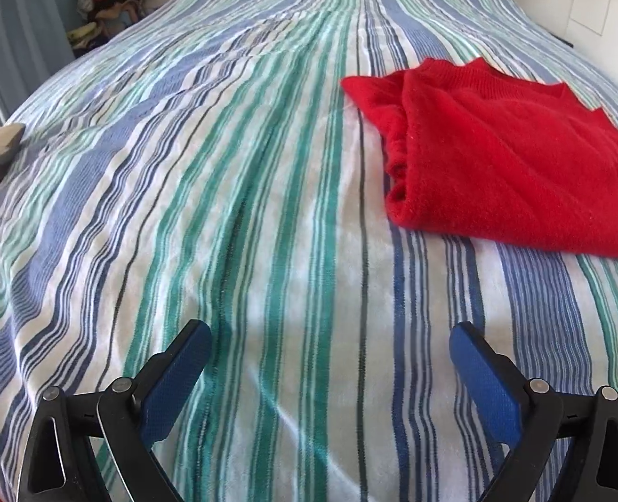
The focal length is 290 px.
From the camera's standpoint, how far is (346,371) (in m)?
0.094

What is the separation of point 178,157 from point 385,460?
0.190 metres

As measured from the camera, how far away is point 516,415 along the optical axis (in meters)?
0.050

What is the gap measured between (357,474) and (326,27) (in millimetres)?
478

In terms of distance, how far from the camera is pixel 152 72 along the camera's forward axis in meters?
0.293

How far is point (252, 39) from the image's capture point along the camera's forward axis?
310 mm

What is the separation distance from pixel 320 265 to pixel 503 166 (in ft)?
0.393

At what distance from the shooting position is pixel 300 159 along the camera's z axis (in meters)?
0.155

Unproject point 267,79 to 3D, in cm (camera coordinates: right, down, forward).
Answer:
(-4.0, -15.1, 22.3)

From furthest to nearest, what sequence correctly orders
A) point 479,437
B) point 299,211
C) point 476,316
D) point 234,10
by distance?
point 234,10 > point 299,211 > point 476,316 > point 479,437

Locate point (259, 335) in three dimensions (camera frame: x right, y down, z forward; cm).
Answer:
(-1.9, 3.1, 10.3)

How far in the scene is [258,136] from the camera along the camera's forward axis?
171mm

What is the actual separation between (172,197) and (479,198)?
6.36 inches

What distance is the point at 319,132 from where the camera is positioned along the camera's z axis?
0.562ft

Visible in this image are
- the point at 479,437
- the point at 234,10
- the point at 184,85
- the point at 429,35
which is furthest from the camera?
the point at 234,10

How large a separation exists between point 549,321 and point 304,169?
0.145 meters

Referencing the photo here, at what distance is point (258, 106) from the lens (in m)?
0.194

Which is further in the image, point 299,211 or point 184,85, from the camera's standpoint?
point 184,85

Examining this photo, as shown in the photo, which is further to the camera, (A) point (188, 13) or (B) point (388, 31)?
(A) point (188, 13)

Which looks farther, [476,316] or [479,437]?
[476,316]

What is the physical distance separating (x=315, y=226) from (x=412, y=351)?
6.7 cm

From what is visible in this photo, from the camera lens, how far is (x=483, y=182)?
5.13 inches

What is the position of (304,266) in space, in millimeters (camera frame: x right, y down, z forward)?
(-2, 6, 118)
